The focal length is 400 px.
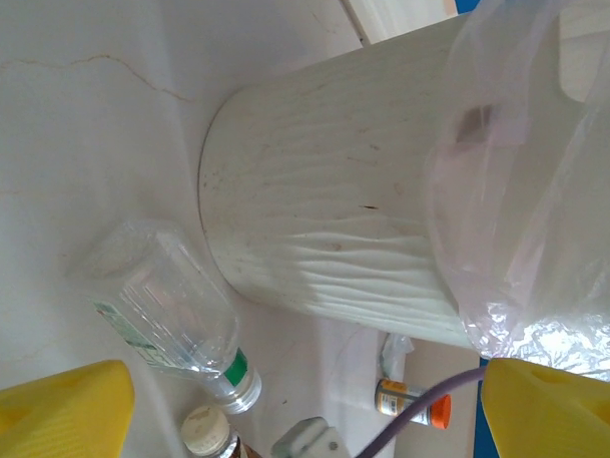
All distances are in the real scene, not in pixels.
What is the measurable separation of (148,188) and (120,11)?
117mm

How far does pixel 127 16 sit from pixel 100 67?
0.044 meters

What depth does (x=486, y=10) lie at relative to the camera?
177 millimetres

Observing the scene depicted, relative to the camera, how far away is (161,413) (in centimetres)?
28.3

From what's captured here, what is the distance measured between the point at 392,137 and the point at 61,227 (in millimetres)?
195

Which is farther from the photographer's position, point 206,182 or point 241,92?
point 241,92

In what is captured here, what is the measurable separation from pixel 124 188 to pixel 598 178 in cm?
25.6

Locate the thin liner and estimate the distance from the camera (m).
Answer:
(525, 193), 0.164 m

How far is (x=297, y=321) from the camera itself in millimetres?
439

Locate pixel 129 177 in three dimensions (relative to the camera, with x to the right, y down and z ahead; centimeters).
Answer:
(-11.8, -3.4, 26.2)

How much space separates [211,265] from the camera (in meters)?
0.326

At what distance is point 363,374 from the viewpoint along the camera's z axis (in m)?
0.590

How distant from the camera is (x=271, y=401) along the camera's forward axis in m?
0.397

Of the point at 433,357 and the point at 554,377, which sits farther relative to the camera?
the point at 433,357

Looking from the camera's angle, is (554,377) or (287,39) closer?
(554,377)

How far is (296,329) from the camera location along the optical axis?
17.20 inches

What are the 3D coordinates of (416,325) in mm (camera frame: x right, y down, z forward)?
(72, 63, 257)

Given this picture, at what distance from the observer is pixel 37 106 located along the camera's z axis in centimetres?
21.3
